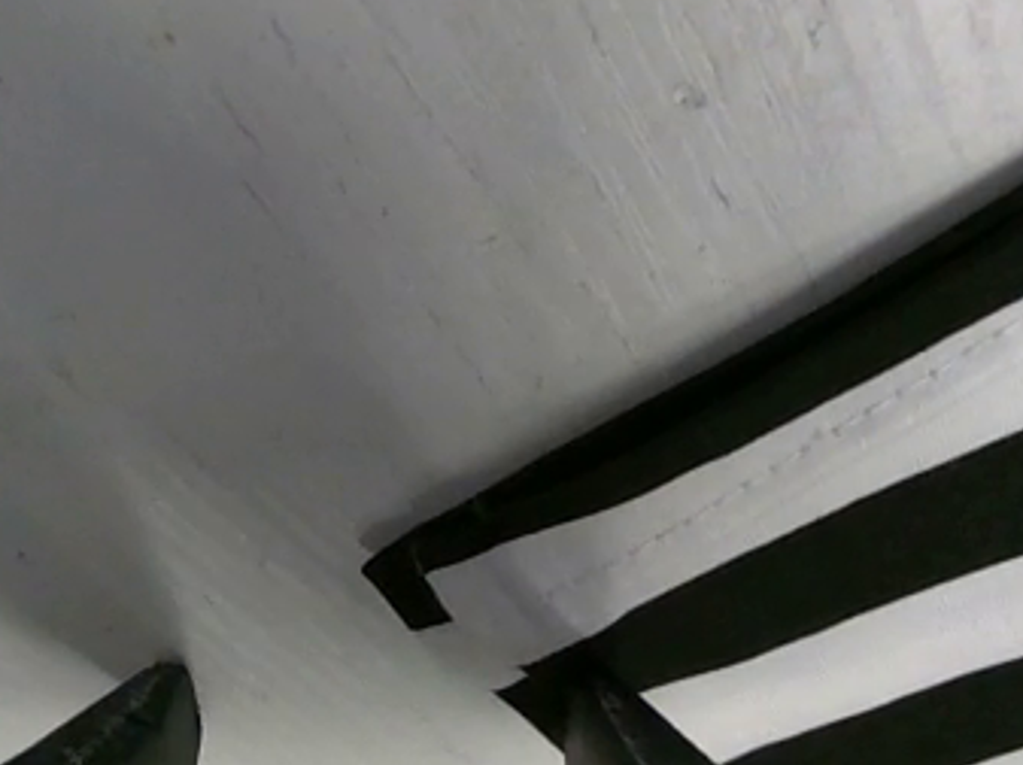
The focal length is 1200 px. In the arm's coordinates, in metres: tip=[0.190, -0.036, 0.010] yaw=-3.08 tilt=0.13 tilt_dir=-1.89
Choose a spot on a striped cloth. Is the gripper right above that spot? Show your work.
Striped cloth: at (1018, 563)
Going straight down, the gripper lands at: (374, 685)
Gap right in the image ≈ 0.074 m
Gap up in the image ≈ 0.021 m
Image right, in the arm's axes = (cos(yaw), sin(yaw)) = (cos(-3.08), sin(-3.08)) = (-0.998, -0.062)
Image up, in the arm's axes = (-sin(yaw), cos(yaw)) = (0.062, -0.998)
Move = gap right × image right + gap up × image up = 0.074 × (-0.998, -0.062) + 0.021 × (0.062, -0.998) = (-0.073, -0.026) m
Target = tip + move = (0.190, -0.036) + (-0.073, -0.026) = (0.117, -0.062) m
Length of the move = √((-0.073)² + (-0.026)²) = 0.077 m
Lined up (within 0.02 m)? 0.077 ≥ 0.02, so no
